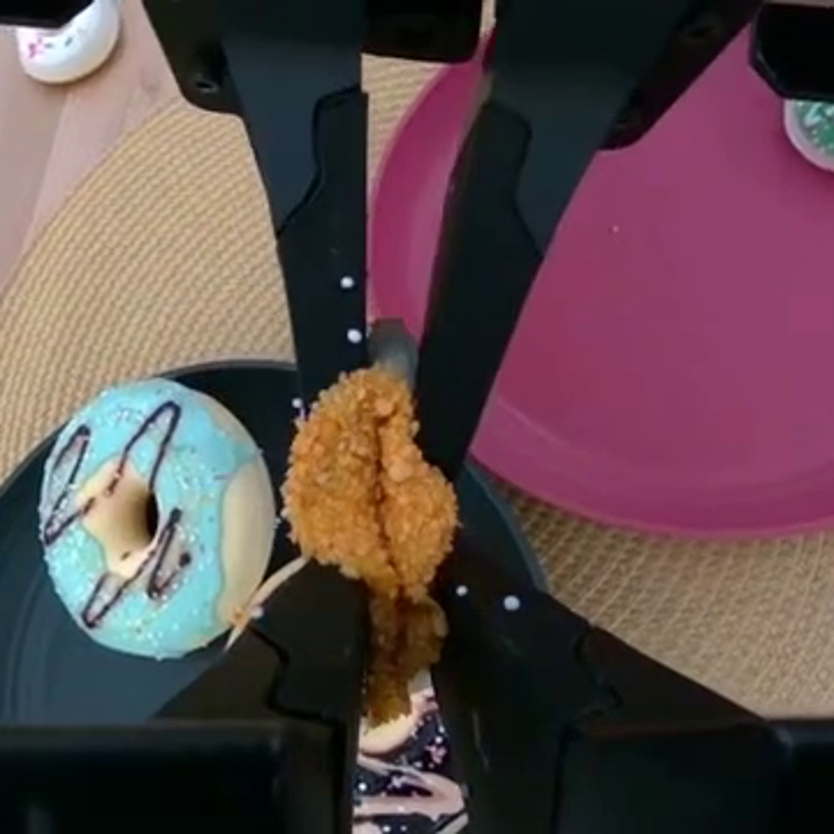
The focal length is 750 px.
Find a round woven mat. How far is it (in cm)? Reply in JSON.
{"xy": [103, 255], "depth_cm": 30.7}
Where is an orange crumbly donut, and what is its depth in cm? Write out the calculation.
Pixel: (369, 499)
Endpoints: (325, 391), (432, 665)
Size in the image = sqrt((432 - 325)^2 + (665 - 391)^2) = 294 px
True size ≈ 3.6 cm
Depth = focal length * true size / size in the image = 750 * 3.6 / 294 = 9.2 cm
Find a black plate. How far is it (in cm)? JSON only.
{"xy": [10, 672], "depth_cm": 24.6}
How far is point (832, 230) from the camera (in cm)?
23.3
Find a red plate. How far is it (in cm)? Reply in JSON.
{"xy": [774, 348], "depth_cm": 22.5}
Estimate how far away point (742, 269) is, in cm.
23.6
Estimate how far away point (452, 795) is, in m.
0.18
